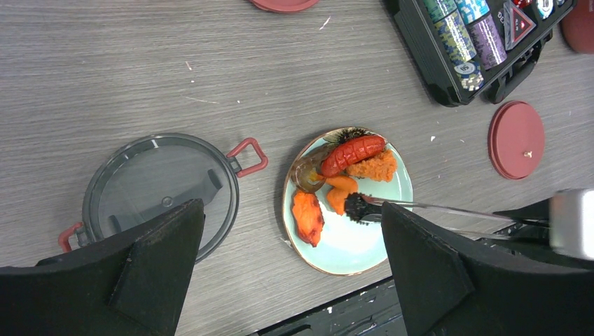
<question>Trading the positions of the dark clip-on lid and the red sausage, which of them, the red sausage or the dark clip-on lid, moves to the right?</question>
<answer>the dark clip-on lid</answer>
<question>In the picture, is moving to the dark clip-on lid from the centre a move away from or towards the left edge?</question>
<answer>towards</answer>
